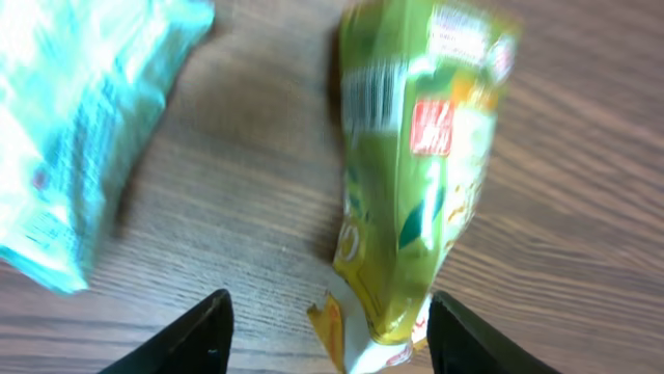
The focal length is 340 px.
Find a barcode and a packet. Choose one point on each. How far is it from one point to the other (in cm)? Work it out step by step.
Barcode: pixel (371, 86), depth ≈ 10.5 cm
Packet: pixel (427, 48), depth ≈ 9.5 cm
Offset in the image plane ≈ 1.7 cm
Depth offset = 10.5 - 9.5 = 1.0 cm
Straight-line distance = sqrt(offset in the image plane^2 + depth offset^2) = sqrt(1.7^2 + 1.0^2) = 2.0 cm
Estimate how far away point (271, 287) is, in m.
0.167
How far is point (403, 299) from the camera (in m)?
0.107
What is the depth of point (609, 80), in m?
0.166
